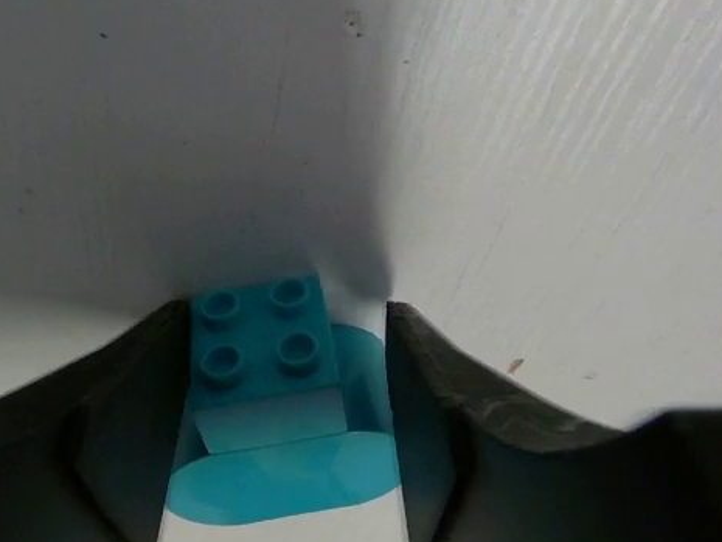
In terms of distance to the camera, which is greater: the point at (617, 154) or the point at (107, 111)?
the point at (617, 154)
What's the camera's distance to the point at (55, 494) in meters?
0.067 meters
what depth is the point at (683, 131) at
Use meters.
0.138 meters
